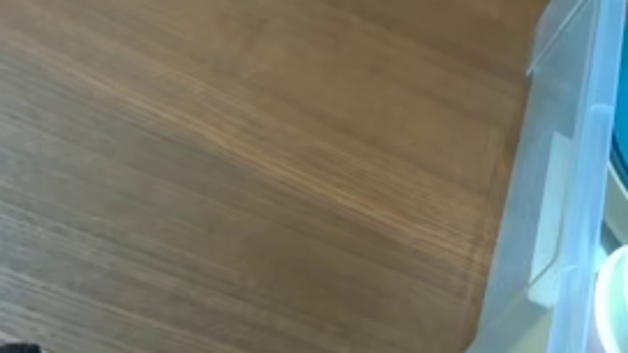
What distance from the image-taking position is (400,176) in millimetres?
419

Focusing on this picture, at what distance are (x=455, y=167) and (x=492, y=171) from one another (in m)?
0.025

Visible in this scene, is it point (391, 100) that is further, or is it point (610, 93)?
point (391, 100)

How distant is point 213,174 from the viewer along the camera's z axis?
0.390m

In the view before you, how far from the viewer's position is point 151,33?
422mm

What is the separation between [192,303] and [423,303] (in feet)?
0.376

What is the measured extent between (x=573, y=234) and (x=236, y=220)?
0.567ft

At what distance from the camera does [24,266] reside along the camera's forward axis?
13.54 inches

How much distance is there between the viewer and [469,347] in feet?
1.249

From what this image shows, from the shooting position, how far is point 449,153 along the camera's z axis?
0.437 m

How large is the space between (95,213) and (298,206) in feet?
0.319

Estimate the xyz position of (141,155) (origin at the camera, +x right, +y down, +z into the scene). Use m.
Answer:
(-0.083, -0.011, 0.385)

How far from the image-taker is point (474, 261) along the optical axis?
40.6 cm

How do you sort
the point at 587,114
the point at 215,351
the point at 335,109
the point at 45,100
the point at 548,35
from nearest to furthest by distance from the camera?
the point at 587,114
the point at 215,351
the point at 45,100
the point at 335,109
the point at 548,35

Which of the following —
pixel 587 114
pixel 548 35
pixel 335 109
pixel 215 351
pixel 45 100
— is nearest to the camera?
pixel 587 114

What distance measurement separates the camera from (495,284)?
1.279 ft

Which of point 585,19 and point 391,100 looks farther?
point 391,100

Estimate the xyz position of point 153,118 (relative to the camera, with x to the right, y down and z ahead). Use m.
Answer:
(-0.081, -0.030, 0.396)

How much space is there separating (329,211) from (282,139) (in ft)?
0.154

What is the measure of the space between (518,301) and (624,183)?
8.9 centimetres

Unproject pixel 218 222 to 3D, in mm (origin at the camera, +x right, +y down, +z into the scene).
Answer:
(-45, 22, 378)

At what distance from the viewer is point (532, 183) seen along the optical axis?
409 mm

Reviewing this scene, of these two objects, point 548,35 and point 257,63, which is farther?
point 548,35
